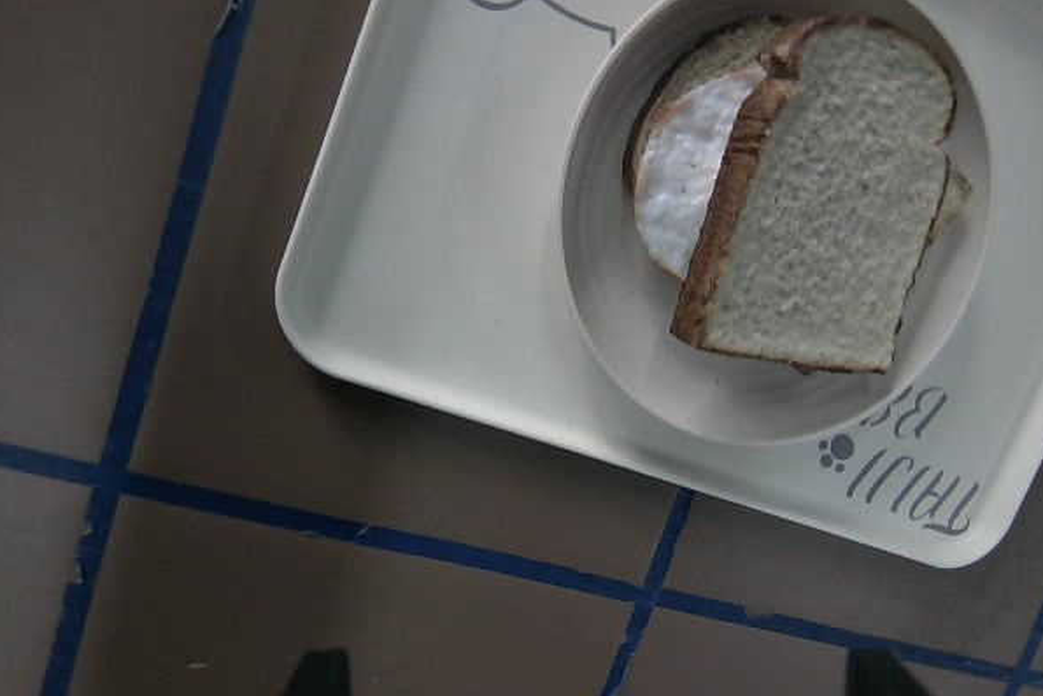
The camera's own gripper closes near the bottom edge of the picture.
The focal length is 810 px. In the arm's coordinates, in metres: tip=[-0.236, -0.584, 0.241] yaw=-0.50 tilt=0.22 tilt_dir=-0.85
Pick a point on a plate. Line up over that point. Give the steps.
Plate: at (603, 270)
Spot straight below the gripper: (457, 414)
Gap right in the picture ≈ 0.068 m
Gap up in the picture ≈ 0.065 m
Picture right, in the arm's axes = (cos(yaw), sin(yaw)) = (cos(-0.50), sin(-0.50)) = (0.878, -0.479)
Picture up, in the arm's axes = (-sin(yaw), cos(yaw)) = (0.479, 0.878)
Move = gap right × picture right + gap up × picture up = 0.068 × (0.878, -0.479) + 0.065 × (0.479, 0.878) = (0.091, 0.024) m
Target = tip + move = (-0.236, -0.584) + (0.091, 0.024) = (-0.145, -0.560) m
Length of the move = √(0.091² + 0.024²) = 0.094 m
Already lined up (within 0.02 m)? 0.094 ≥ 0.02, so no
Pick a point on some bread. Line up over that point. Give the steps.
Bread: at (831, 218)
Spot straight below the gripper: (457, 414)
Gap right in the picture ≈ 0.141 m
Gap up in the picture ≈ 0.086 m
Picture right, in the arm's axes = (cos(yaw), sin(yaw)) = (cos(-0.50), sin(-0.50)) = (0.878, -0.479)
Picture up, in the arm's axes = (-sin(yaw), cos(yaw)) = (0.479, 0.878)
Move = gap right × picture right + gap up × picture up = 0.141 × (0.878, -0.479) + 0.086 × (0.479, 0.878) = (0.165, 0.008) m
Target = tip + move = (-0.236, -0.584) + (0.165, 0.008) = (-0.071, -0.576) m
Length of the move = √(0.165² + 0.008²) = 0.165 m
Already lined up (within 0.02 m)? 0.165 ≥ 0.02, so no
